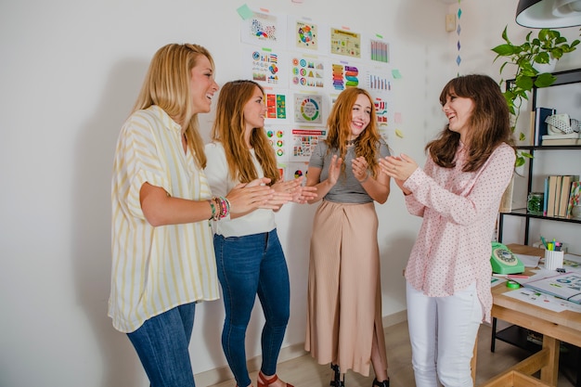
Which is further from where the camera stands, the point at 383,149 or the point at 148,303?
the point at 383,149

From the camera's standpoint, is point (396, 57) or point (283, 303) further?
point (396, 57)

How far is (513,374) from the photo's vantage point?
5.82ft

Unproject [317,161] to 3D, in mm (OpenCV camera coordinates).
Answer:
(153, -177, 2062)

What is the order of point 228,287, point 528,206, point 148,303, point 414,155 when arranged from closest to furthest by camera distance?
point 148,303
point 228,287
point 528,206
point 414,155

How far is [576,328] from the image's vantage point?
130 centimetres

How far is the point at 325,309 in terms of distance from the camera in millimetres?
1963

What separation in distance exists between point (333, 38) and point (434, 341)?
192 cm

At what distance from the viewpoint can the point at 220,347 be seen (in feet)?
7.09

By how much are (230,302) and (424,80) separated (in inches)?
92.5

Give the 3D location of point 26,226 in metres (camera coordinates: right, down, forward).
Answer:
(-1.16, 0.15, 1.61)

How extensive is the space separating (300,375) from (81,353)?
121 cm

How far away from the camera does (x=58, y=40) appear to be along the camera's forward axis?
1631 mm

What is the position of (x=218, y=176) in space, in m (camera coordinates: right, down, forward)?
(-0.33, -0.08, 1.68)

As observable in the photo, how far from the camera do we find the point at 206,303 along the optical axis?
2.09 meters

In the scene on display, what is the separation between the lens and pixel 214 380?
7.04 feet

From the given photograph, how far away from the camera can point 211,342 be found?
6.97ft

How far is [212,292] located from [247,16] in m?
1.60

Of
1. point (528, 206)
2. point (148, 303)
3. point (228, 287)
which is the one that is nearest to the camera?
point (148, 303)

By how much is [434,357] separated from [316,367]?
972mm

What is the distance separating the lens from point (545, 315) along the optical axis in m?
1.38

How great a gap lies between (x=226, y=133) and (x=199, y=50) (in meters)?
0.50

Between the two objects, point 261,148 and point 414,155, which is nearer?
point 261,148
